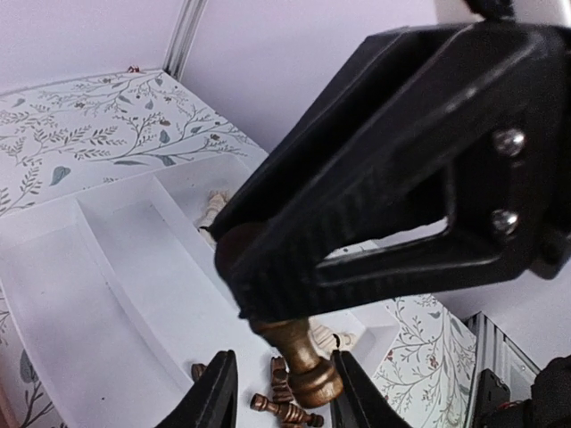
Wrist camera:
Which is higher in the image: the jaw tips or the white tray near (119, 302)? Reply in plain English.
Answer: The white tray near (119, 302) is higher in the image.
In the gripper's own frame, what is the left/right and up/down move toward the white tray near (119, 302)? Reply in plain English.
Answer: The in-plane displacement from the gripper axis to the white tray near (119, 302) amounts to 12.4 cm to the left and 6.3 cm down.
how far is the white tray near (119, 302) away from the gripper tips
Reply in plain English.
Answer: The distance separating the white tray near (119, 302) from the fingertips is 16.5 cm.
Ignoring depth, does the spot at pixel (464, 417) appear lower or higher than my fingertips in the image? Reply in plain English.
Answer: In the image, the spot at pixel (464, 417) appears lower than the fingertips.
